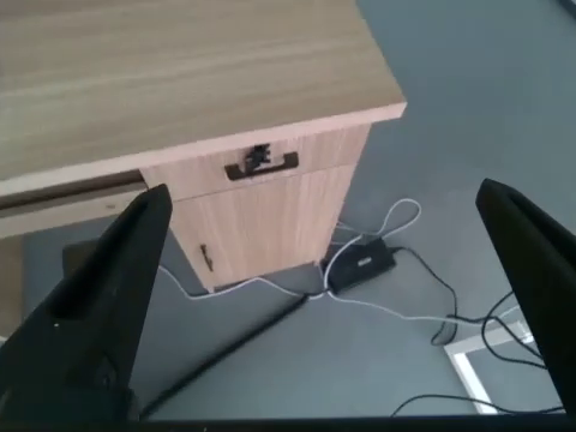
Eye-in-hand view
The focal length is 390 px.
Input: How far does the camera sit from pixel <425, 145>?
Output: 141.6 cm
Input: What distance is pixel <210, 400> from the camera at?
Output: 99.4 cm
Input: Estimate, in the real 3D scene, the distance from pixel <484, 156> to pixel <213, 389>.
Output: 119.0 cm
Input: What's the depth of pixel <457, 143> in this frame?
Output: 143.3 cm
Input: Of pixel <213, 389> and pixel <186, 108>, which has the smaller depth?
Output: pixel <186, 108>
